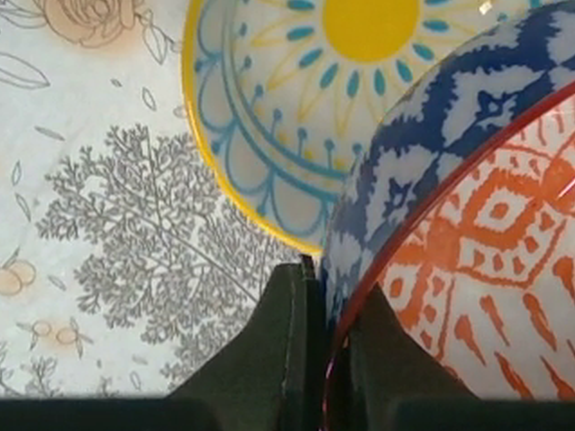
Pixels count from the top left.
How far into the scene is the spot at pixel (365, 157), counting from the camera in millimeters? Leave out the unit. -> 119
If I'm looking through this camera, how far away is the spot at pixel (485, 377) in millimeters? Leave out the unit. -> 165
How much farther away does the spot at pixel (379, 71) sit than the spot at pixel (249, 404) in millimeters? Leave out the unit. -> 164
Need depth of the spot at pixel (574, 45) from the camera. [millimeters] Leave out the unit. -> 99
Taking depth into account, what's the distance between the spot at pixel (574, 45) and the spot at pixel (379, 71) in millimeters? Leave out the unit. -> 148
